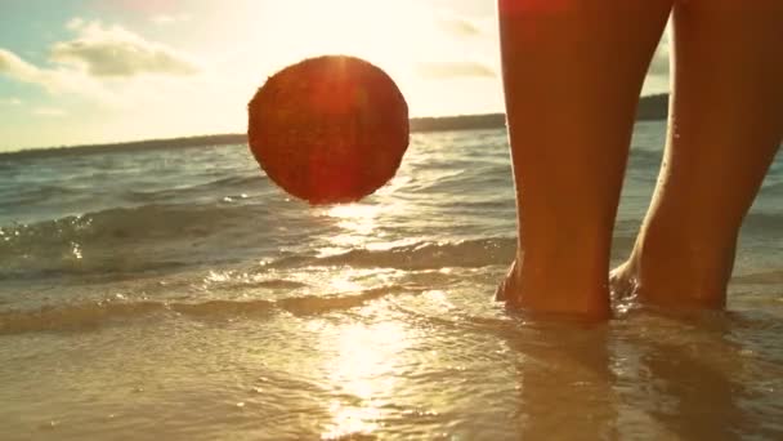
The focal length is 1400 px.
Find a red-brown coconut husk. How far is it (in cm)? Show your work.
Position in the image: (329, 129)
Edges: (247, 130), (408, 128)
Size in pixels = √((408 - 247)² + (130 - 128)²) = 161 px
Physical size ≈ 12.5 cm
Distance = focal length × physical size / size in pixels = 1400 × 12.5 / 161 = 108.7 cm
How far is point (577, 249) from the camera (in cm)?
96.6
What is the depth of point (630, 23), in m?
0.932
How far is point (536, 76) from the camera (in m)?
0.934
